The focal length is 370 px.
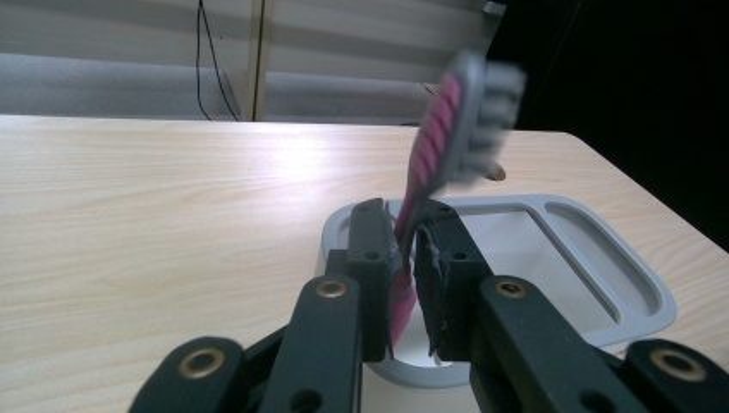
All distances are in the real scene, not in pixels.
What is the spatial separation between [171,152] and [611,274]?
32.6 cm

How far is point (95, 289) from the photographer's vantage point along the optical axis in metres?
0.214

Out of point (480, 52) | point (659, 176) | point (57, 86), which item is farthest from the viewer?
point (480, 52)

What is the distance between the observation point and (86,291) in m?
0.212

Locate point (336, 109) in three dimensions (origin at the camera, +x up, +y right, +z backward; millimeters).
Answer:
(478, -141, -1832)

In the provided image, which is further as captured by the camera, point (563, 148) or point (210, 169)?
point (563, 148)

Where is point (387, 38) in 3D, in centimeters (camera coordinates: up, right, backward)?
(69.7, 9.5, -154.5)

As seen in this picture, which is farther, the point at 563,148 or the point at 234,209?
the point at 563,148

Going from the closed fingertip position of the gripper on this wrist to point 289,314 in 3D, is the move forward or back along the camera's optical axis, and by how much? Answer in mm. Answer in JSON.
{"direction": "forward", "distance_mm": 120}

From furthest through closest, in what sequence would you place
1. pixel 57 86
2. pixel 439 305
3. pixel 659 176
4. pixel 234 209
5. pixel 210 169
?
pixel 57 86 → pixel 659 176 → pixel 210 169 → pixel 234 209 → pixel 439 305

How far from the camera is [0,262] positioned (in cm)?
21.2

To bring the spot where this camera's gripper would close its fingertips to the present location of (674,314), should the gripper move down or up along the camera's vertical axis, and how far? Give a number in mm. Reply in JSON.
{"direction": "down", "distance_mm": 37}

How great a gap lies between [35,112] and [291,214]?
146.2cm

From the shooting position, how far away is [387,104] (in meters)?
1.994

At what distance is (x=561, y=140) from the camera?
56.8cm

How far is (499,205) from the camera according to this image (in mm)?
184

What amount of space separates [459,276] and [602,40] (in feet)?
4.949

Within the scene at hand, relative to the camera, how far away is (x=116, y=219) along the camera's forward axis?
0.831 ft

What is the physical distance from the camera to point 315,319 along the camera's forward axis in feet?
0.203

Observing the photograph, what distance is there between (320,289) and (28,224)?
261 millimetres

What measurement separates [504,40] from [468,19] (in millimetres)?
268

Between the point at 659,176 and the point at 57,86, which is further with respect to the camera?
the point at 57,86

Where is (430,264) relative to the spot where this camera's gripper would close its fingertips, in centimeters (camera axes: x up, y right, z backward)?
(-0.5, 0.5, 3.0)

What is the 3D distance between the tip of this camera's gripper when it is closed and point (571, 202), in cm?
13.1

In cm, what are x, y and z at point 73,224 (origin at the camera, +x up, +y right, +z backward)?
(-1.2, -19.0, -24.1)

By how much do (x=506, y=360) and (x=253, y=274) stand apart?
0.703 feet

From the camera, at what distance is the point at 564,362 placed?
52mm
